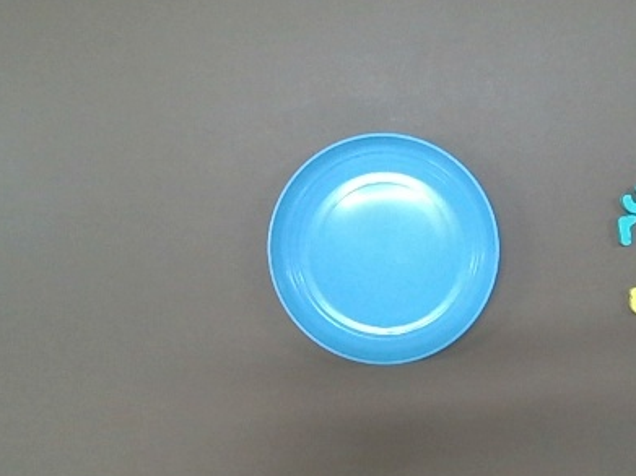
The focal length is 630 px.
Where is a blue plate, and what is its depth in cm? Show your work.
Position in the image: (381, 231)
Edge pixels: (269, 248), (498, 248)
Size in the image = 498 - 269 = 229 px
Real size ≈ 19.7 cm
Distance from the camera = focal length × real size / size in the image = 630 × 19.7 / 229 = 54.2 cm
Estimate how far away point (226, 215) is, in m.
0.565
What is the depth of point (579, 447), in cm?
57.5
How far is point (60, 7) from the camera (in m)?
0.547
